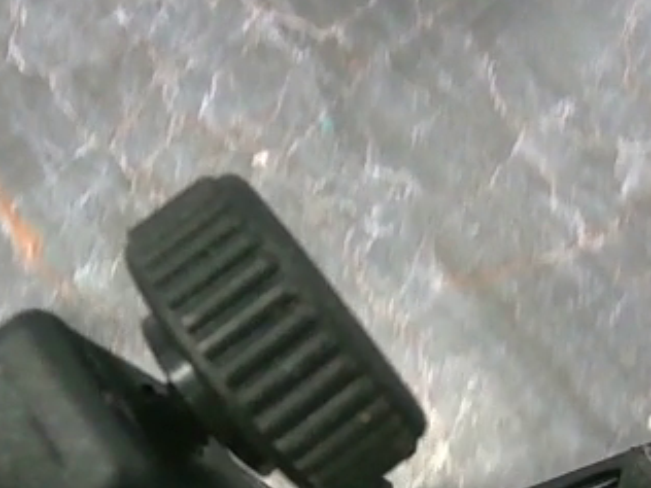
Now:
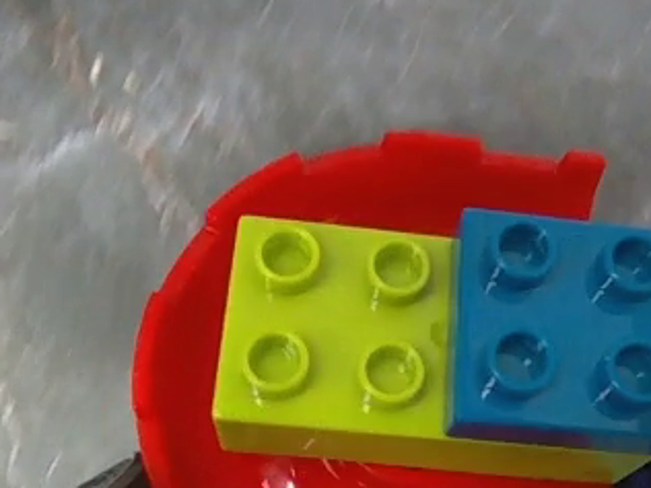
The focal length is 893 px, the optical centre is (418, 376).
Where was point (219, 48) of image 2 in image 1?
out of view
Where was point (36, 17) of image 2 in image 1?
out of view
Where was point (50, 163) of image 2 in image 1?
out of view
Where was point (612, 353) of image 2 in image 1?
out of view
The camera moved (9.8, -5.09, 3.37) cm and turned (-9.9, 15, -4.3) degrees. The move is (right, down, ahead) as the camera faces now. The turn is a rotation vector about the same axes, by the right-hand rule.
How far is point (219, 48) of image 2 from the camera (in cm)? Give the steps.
Match in image 1: out of view, so can't triangulate
Estimated depth ≈ 18.0 cm
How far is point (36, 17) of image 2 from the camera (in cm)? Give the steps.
Match in image 1: out of view, so can't triangulate
Estimated depth ≈ 17.6 cm
